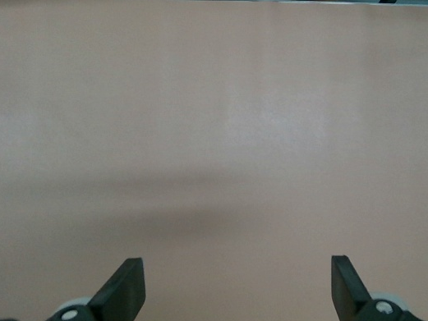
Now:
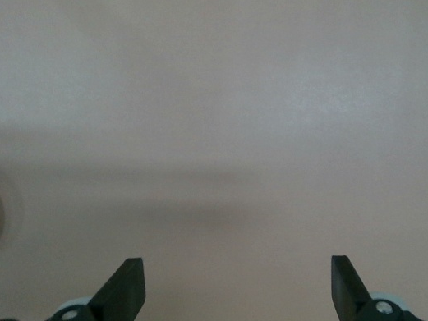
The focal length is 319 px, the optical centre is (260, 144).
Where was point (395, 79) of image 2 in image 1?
[320, 141]
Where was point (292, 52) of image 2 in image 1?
[219, 122]
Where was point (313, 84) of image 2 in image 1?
[241, 152]
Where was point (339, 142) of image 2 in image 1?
[272, 206]
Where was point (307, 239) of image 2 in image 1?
[248, 306]
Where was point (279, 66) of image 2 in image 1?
[207, 136]
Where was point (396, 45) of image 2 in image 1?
[317, 109]
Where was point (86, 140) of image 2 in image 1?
[5, 228]
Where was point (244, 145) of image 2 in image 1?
[177, 218]
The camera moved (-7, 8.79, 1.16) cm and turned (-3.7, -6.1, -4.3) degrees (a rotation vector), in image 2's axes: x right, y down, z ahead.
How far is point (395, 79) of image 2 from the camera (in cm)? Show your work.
Same point in image 1: (320, 141)
Lens distortion: small
Without the rotation = (320, 141) rotated by (3.7, 6.1, 4.3) degrees = (357, 126)
Disparity in y = 126 - 79 = 47 px
Pixels from centre = 126 - 144 = -18 px
Depth = (focal length × move down - pixels from centre × move ahead) / disparity = (319 × 8.79 - (-18) × 1.16) / 47 = (2804.01 - (-20.88)) / 47 = 2824.89 / 47 = 60.1 cm
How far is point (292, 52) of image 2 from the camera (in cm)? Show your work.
Same point in image 1: (219, 122)
Lens distortion: small
Without the rotation = (219, 122) rotated by (3.7, 6.1, 4.3) degrees = (256, 100)
Disparity in y = 100 - 52 = 48 px
Pixels from centre = 100 - 144 = -44 px
Depth = (focal length × move down - pixels from centre × move ahead) / disparity = (319 × 8.79 - (-44) × 1.16) / 48 = (2804.01 - (-51.04)) / 48 = 2855.05 / 48 = 59.5 cm
